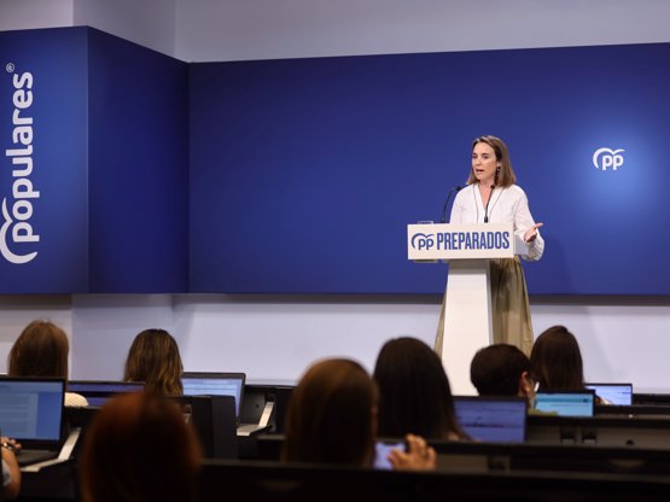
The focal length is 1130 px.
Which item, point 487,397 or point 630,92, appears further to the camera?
point 630,92

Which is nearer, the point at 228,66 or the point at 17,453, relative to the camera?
the point at 17,453

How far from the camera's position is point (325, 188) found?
8.65 metres

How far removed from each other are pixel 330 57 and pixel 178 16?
1497 millimetres

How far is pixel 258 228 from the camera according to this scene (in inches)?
345

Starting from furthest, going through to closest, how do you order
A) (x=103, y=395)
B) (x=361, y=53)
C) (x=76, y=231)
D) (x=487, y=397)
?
(x=361, y=53) → (x=76, y=231) → (x=103, y=395) → (x=487, y=397)

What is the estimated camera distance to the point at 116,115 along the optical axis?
26.2 feet

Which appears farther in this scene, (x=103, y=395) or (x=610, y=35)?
(x=610, y=35)

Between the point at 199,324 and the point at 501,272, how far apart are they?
3.74 meters

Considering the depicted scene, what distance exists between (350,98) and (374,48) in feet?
1.75

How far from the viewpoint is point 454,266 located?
226 inches

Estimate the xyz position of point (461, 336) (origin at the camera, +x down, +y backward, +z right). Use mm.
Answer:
(424, -5662, 632)

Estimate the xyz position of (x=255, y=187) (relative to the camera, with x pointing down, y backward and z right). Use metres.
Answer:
(-0.49, -8.80, -0.62)

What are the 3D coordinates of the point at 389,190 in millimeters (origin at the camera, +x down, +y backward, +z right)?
(-457, -8507, 407)

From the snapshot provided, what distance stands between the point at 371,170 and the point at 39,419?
16.2 ft

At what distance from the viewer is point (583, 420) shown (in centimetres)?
323

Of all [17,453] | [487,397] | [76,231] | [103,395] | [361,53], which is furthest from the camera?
[361,53]

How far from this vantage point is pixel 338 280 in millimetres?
8579

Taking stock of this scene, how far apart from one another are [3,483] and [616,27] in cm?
669

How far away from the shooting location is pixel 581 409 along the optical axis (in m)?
3.92

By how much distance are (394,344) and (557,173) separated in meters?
5.60

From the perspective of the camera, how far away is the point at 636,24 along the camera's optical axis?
332 inches

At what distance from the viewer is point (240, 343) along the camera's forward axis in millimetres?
9146
